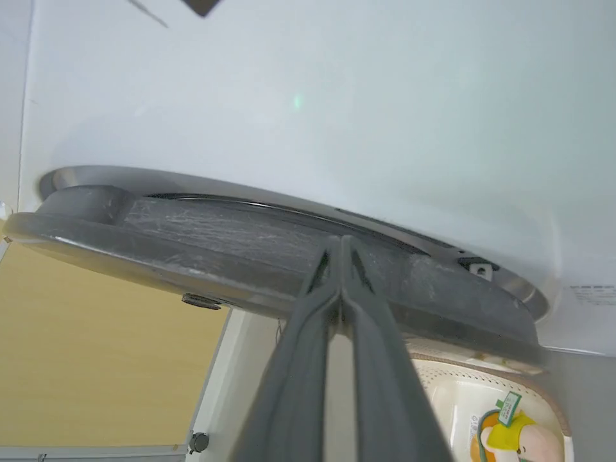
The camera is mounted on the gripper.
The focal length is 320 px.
Relative to the camera, the spot at pixel (231, 341) sits at a depth of 1.26 m.
The depth of the spot at pixel (186, 346) is 1.17 m.
Depth-wise, of the spot at pixel (162, 365) and the spot at pixel (615, 376), the nearer is the spot at pixel (615, 376).
